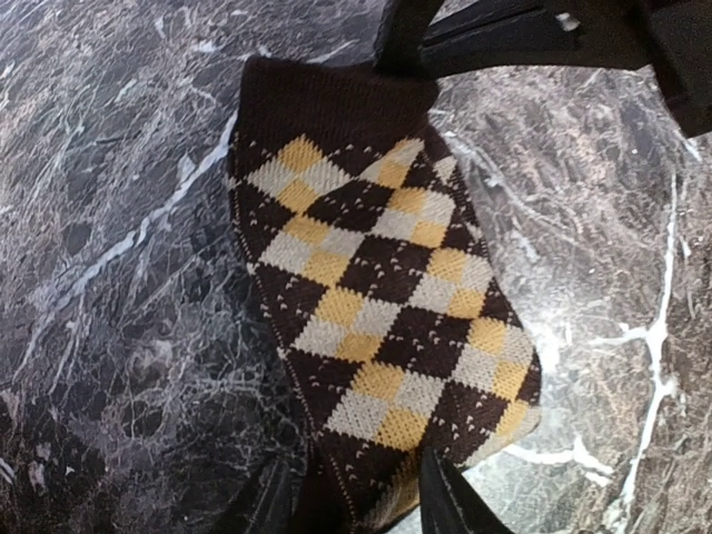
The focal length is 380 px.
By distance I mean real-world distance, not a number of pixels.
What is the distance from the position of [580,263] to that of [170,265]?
17.0cm

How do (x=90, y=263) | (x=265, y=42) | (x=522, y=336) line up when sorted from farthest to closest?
(x=265, y=42) > (x=90, y=263) > (x=522, y=336)

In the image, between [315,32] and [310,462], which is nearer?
[310,462]

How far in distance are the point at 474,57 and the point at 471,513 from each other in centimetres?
11.2

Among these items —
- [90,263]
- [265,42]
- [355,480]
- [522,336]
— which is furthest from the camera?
[265,42]

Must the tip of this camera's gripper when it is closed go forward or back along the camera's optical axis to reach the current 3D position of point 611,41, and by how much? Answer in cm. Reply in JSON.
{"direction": "back", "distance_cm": 2.9}

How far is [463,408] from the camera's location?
10.2cm

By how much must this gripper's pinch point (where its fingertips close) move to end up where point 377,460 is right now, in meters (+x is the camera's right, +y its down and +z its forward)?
(0.006, 0.001, 0.006)

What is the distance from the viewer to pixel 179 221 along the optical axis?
143 mm

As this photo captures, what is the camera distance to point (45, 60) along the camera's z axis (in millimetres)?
167

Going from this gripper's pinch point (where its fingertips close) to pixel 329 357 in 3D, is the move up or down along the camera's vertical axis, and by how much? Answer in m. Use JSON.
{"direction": "up", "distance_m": 0.025}

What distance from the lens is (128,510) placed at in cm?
11.4

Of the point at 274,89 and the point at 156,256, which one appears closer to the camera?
the point at 274,89

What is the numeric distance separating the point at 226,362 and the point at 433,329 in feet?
0.24

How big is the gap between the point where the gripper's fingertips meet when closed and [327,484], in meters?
0.04

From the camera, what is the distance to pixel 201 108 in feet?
0.51

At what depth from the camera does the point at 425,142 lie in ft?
0.47

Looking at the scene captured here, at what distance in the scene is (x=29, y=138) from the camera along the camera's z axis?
0.501ft

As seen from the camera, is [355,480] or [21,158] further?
[21,158]

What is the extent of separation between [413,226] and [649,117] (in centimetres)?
18.2

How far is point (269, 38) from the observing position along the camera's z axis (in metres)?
0.17

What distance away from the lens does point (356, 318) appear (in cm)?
11.8

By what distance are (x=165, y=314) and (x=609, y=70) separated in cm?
27.4

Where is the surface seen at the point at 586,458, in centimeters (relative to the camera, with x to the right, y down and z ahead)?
(10.0, 7.9, 12.4)

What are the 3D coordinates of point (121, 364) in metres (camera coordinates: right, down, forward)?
(-0.088, 0.037, 0.129)

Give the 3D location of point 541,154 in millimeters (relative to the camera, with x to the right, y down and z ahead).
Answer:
(90, -53, 157)

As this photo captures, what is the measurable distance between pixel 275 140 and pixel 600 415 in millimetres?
166
